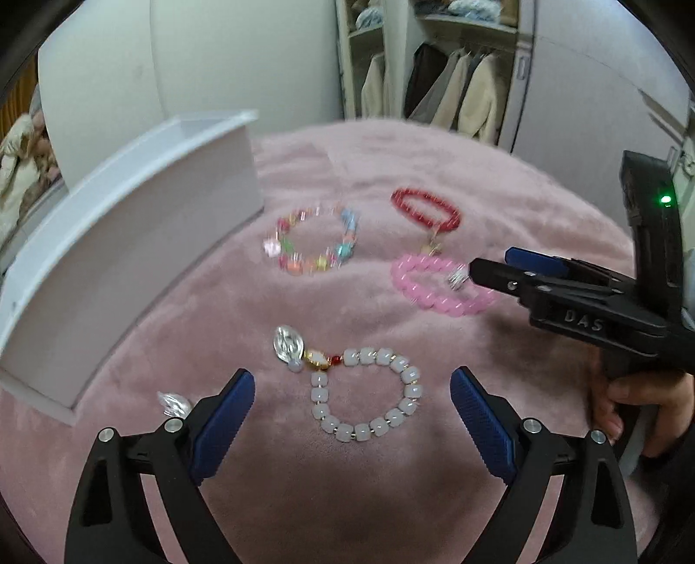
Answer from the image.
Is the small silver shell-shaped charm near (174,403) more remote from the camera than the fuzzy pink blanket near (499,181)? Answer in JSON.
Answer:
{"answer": false}
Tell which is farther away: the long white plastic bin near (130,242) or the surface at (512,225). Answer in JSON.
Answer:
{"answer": "surface at (512,225)"}
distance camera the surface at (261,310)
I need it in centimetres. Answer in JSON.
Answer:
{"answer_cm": 17}
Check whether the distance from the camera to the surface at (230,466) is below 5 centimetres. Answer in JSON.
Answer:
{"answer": false}
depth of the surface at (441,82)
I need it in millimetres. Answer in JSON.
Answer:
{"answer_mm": 1161}
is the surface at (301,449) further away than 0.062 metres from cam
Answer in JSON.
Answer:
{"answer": true}
